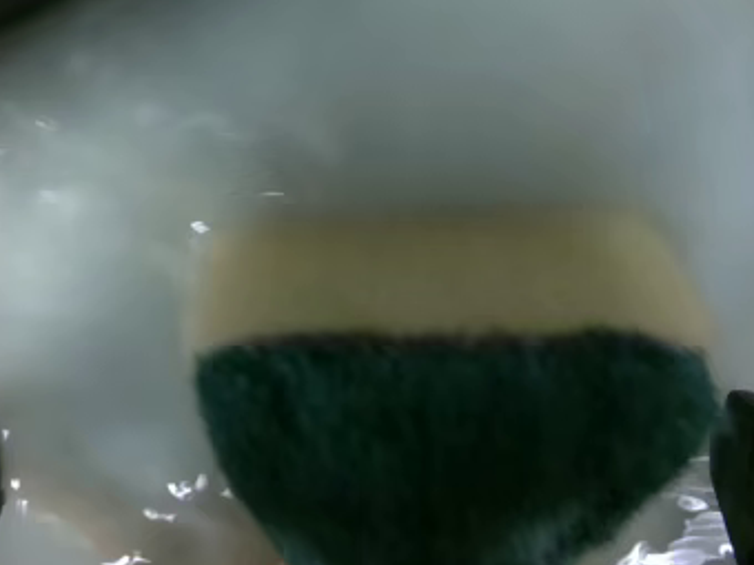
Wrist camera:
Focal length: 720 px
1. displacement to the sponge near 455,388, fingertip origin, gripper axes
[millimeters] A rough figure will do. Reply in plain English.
Should be 11 millimetres right, 24 millimetres up and 17 millimetres back.
